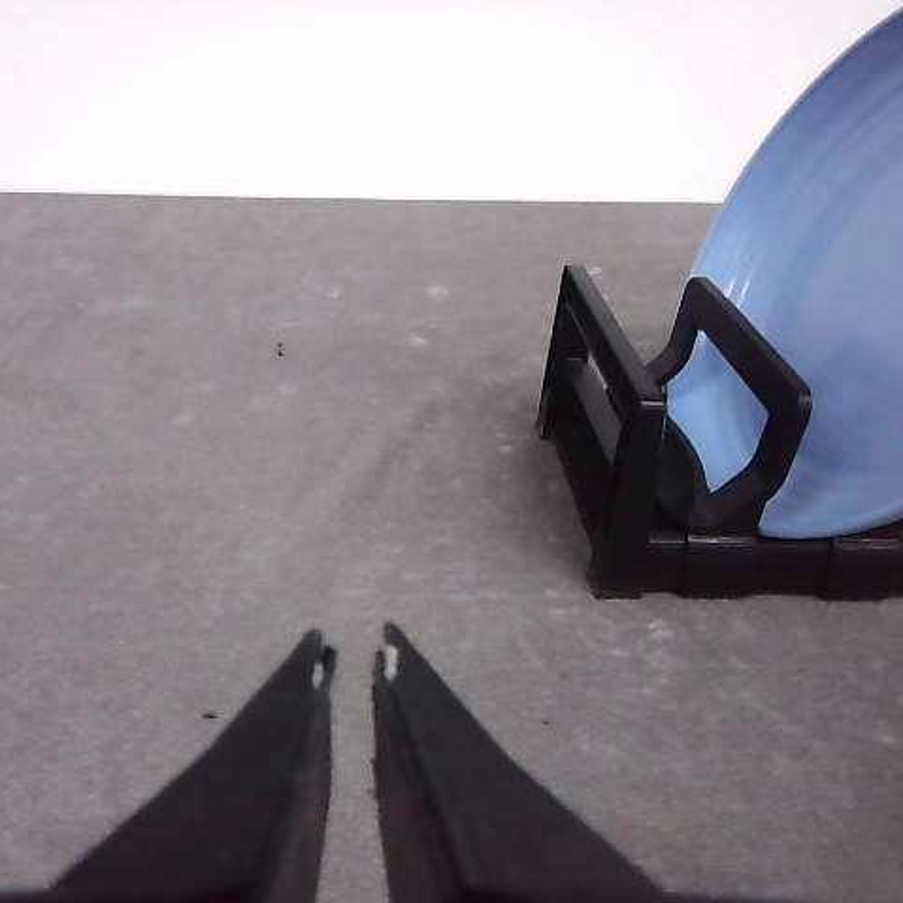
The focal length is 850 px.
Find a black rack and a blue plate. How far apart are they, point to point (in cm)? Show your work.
Black rack: at (666, 534), depth ≈ 30.3 cm
Blue plate: at (817, 244), depth ≈ 35.8 cm
Difference in the image plane ≈ 14.1 cm
Depth difference = 35.8 - 30.3 = 5.5 cm
Straight-line distance = √(difference in the image plane² + depth difference²) = √(14.1² + 5.5²) = 15.1 cm
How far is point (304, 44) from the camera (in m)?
0.655
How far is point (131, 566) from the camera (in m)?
0.316
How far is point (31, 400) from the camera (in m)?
0.420
